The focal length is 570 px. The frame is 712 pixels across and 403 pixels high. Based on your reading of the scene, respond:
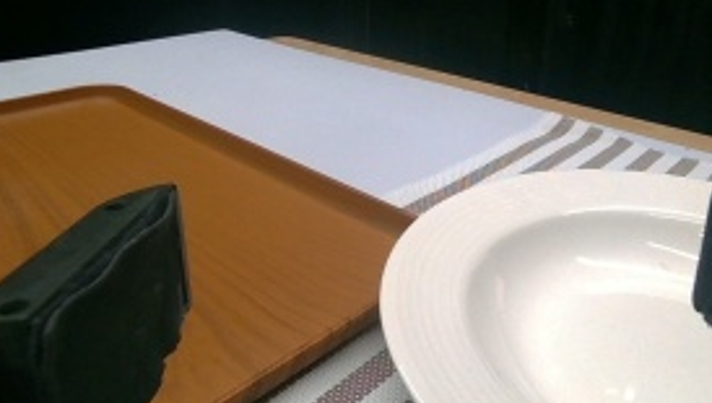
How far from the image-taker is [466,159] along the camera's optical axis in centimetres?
37.2

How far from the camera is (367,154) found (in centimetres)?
38.3

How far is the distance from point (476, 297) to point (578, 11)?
1.737m

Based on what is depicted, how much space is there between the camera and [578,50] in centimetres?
172.6

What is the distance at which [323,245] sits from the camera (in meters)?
0.278

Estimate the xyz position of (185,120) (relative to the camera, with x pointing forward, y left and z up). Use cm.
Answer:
(40.9, 12.1, 5.8)

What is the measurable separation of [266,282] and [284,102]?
261 millimetres

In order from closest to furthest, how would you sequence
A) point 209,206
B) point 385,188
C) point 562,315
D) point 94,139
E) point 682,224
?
point 562,315 < point 682,224 < point 209,206 < point 385,188 < point 94,139

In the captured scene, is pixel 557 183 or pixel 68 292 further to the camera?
pixel 557 183

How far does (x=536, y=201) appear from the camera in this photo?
25.4cm

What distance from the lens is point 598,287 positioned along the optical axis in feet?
0.769

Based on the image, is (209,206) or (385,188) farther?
(385,188)

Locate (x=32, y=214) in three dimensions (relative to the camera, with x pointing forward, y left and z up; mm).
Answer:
(306, 169, -6)

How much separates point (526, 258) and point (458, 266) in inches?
1.59

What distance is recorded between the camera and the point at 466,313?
0.192 meters

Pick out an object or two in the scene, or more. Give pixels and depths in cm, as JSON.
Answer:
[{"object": "plate", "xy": [567, 339], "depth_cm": 20.9}]

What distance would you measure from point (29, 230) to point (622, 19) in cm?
178.5

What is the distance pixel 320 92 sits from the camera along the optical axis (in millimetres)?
508
